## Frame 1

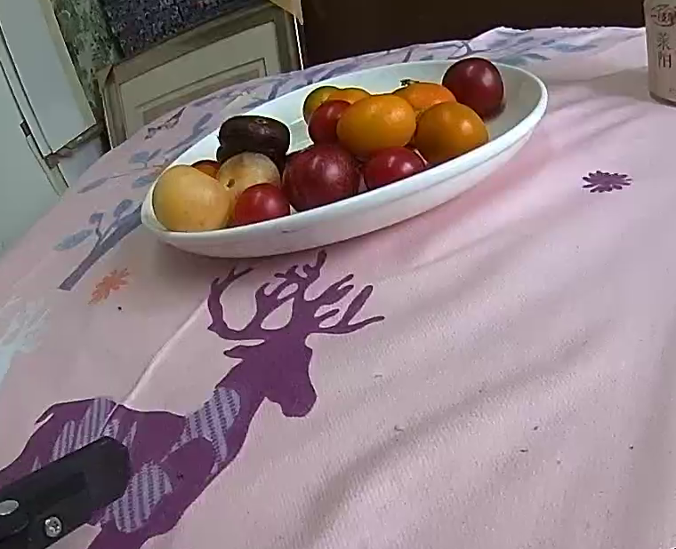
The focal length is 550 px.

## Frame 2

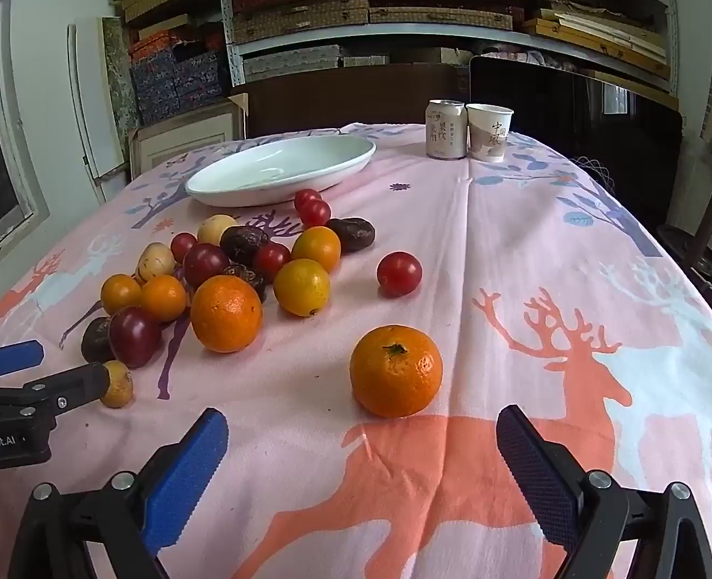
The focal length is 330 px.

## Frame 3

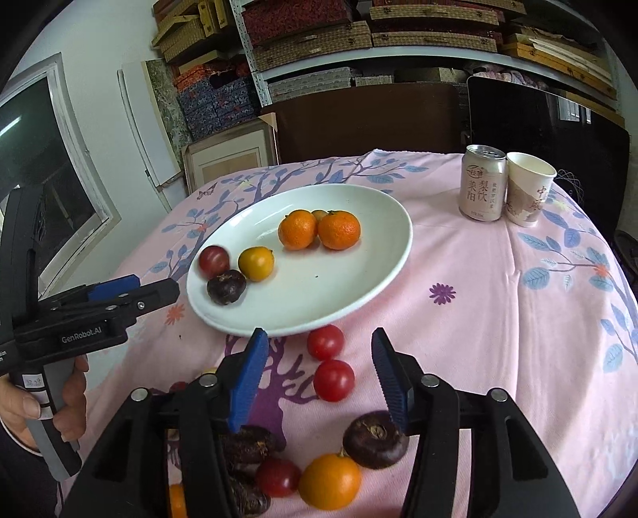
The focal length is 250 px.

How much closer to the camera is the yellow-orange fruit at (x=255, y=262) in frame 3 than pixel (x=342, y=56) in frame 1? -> 96.9 cm
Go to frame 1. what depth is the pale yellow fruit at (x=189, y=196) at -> 26.6 cm
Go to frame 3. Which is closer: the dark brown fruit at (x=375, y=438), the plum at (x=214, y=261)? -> the dark brown fruit
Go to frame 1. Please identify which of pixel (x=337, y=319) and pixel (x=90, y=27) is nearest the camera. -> pixel (x=337, y=319)
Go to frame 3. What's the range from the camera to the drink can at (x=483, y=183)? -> 23.1 cm
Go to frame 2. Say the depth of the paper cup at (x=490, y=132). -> 42.0 cm
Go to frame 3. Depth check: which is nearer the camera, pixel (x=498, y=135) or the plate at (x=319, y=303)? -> the plate at (x=319, y=303)
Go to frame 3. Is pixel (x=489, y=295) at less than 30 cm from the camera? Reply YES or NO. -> YES
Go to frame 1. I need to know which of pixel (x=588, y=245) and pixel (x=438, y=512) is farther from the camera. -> pixel (x=588, y=245)
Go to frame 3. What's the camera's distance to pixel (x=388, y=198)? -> 27.5 cm
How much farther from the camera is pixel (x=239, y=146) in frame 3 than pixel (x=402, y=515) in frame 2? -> 95.9 cm
